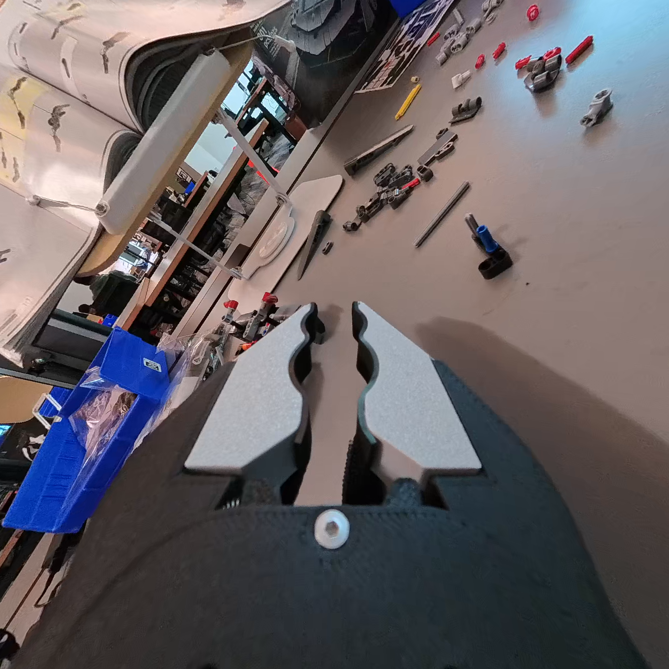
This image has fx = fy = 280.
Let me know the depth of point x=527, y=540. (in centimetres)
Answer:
5.1cm
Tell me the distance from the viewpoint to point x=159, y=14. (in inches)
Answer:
11.4in
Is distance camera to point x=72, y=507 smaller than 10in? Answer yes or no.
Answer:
no
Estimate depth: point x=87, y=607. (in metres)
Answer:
0.043m
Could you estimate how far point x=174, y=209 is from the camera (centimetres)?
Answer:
272.4cm
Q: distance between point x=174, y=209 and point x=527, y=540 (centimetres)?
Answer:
334.8cm
